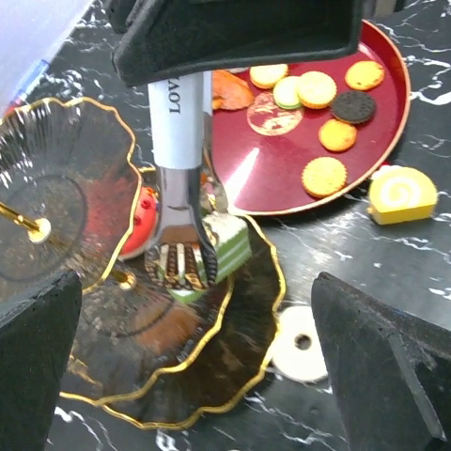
Q1. Is the red tray at (262, 157) positioned to the left or right of the gripper in this frame?
A1. right

Q2. I need the approach-axis distance from the fingertips to the red tray at (262, 157). Report lengths in inches.
A2. 11.9

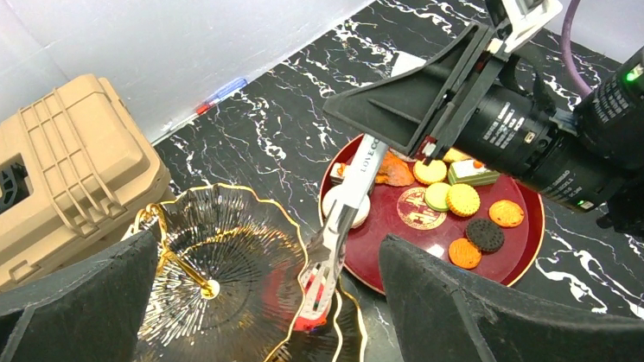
Q3. Is the red tray at (402, 216) positioned to the left or right of the gripper in this frame?
A3. right

Q4. I need the approach-axis distance from the fingertips to the red tray at (402, 216). Report lengths in inches.
A4. 9.7

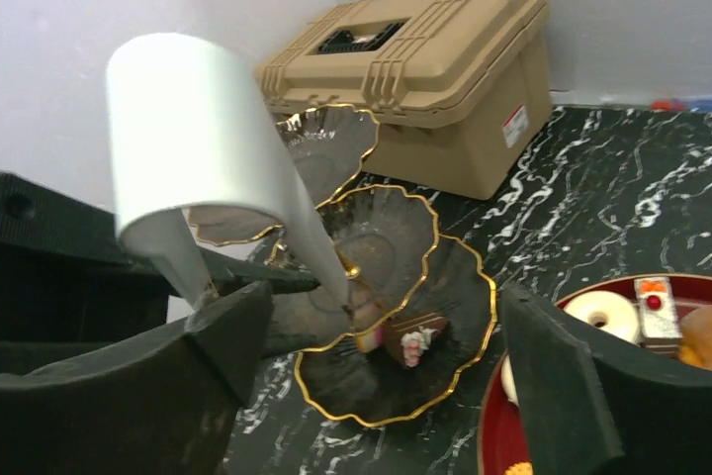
Q5. Is the chocolate cake slice at (409, 333) positioned to the left or right of the gripper in this frame?
A5. right

Q6. I need the approach-axis distance from the fingertips to the white donut at (598, 307). Report lengths in inches.
A6. 4.9

